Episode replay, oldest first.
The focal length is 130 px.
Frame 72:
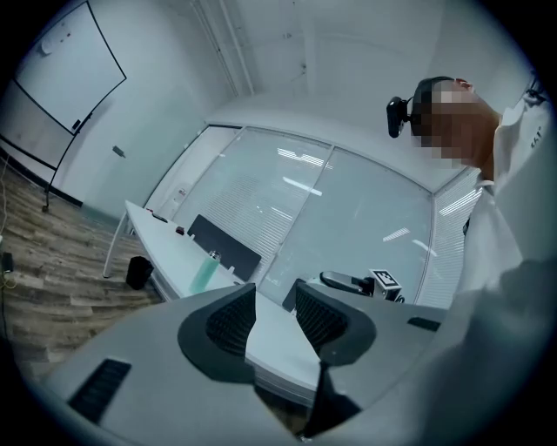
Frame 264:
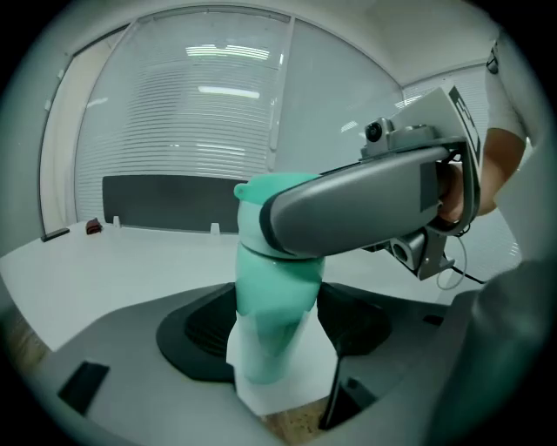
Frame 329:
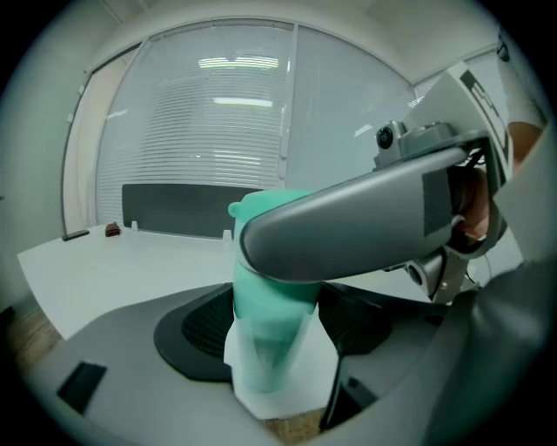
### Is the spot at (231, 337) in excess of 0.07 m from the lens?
yes

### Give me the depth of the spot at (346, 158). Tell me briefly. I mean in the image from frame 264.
Depth: 0.72 m.

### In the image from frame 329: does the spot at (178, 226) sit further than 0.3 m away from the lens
yes

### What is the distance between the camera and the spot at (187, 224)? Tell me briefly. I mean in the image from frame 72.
It's about 1.28 m away.

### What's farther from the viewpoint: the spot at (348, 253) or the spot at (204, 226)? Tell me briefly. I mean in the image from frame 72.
Probably the spot at (204, 226).

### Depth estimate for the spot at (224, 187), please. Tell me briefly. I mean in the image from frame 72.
I'd say 1.36 m.

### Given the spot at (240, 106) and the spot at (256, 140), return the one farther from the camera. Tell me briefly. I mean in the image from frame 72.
The spot at (240, 106), it's more distant.

